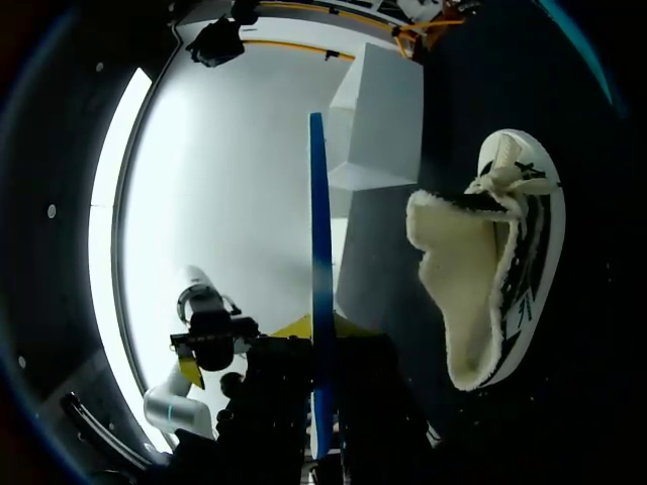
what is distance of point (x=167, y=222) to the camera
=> Around 1387 millimeters.
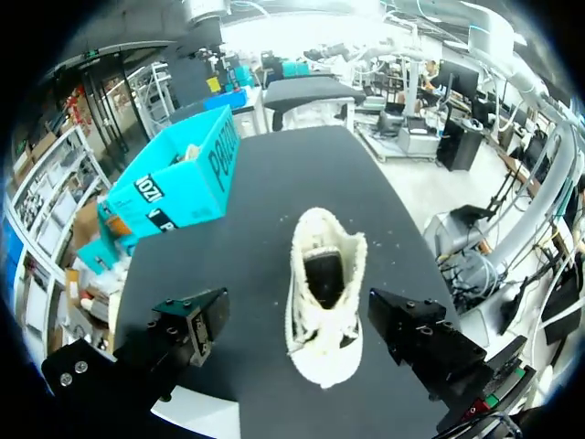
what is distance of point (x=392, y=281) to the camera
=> Around 279 millimeters.
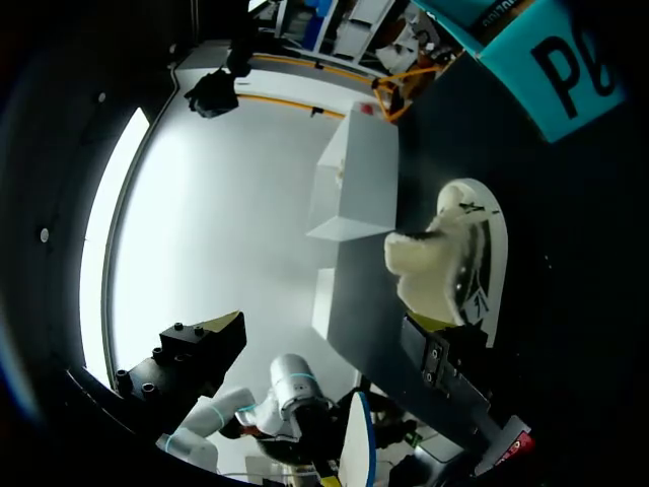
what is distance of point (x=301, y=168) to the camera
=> Around 1773 millimeters.
